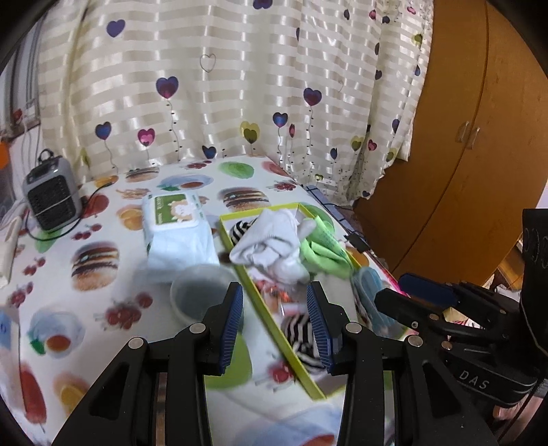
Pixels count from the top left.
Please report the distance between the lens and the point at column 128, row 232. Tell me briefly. About 29.6 centimetres from the camera.
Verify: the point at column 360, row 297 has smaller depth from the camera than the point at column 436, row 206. Yes
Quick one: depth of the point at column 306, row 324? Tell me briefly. Roughly 20.9 centimetres.
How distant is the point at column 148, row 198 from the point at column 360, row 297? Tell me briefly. About 32.9 centimetres.
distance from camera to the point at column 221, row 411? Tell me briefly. I'd say 14.7 centimetres.
